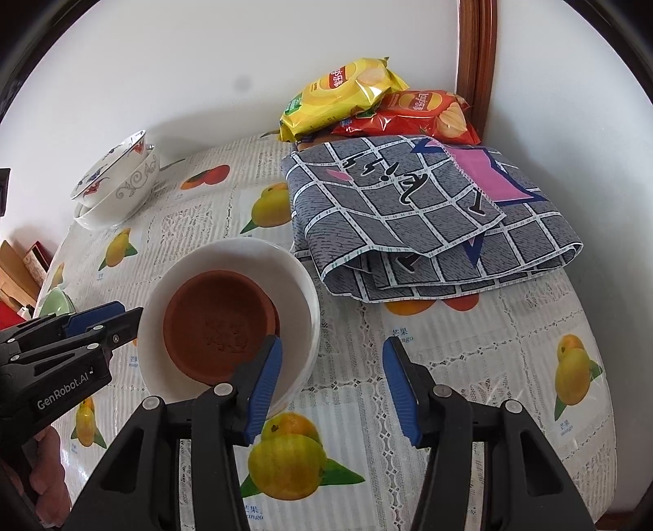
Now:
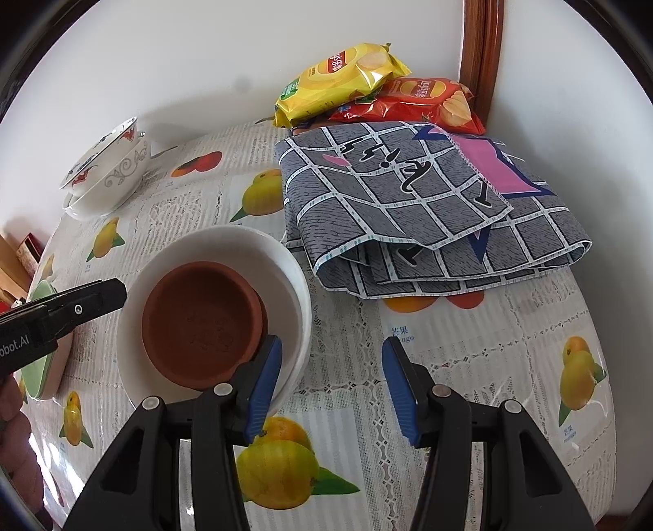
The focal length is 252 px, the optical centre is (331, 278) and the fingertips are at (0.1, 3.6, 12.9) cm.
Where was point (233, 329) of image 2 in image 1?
[248, 331]
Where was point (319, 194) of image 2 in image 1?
[325, 208]
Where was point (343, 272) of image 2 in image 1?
[347, 279]
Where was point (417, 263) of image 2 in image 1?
[415, 270]
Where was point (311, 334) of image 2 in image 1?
[319, 336]
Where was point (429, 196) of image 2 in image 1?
[426, 207]
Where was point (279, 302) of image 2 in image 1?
[290, 306]
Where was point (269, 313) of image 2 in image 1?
[280, 316]
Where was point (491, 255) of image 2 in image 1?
[485, 260]
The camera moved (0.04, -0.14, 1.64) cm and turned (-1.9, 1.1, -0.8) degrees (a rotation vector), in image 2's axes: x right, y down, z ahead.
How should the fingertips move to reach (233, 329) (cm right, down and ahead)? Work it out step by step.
In image 1: (248, 331)
Lens distortion: small
Corrected for the turn = (248, 331) rotated by (1.9, -1.1, 0.8) degrees = (242, 321)
Disparity in x = 242 - 233 = 9 px, too small to triangulate
Estimated depth ≈ 13.4 cm
Right of the camera ≈ -5.6 cm
Down from the camera ≈ 2.9 cm
From the fingertips = (right, down, depth) - fingertips = (-5.6, 2.9, 13.4) - (0.1, 3.6, 12.9) = (-5.7, -0.7, 0.5) cm
Is that point where the fingertips would close? no
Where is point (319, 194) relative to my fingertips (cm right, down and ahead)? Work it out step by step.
In image 1: (325, 208)
Lens distortion: small
Corrected for the turn = (325, 208) rotated by (1.9, -1.1, 0.8) degrees = (321, 199)
Disparity in y = 199 - 194 = 5 px, too small to triangulate
Estimated depth ≈ 14.9 cm
Right of the camera ≈ -0.7 cm
Down from the camera ≈ -5.2 cm
From the fingertips = (right, down, depth) - fingertips = (-0.7, -5.2, 14.9) - (0.1, 3.6, 12.9) = (-0.8, -8.8, 2.0) cm
Is that point where the fingertips would close? no
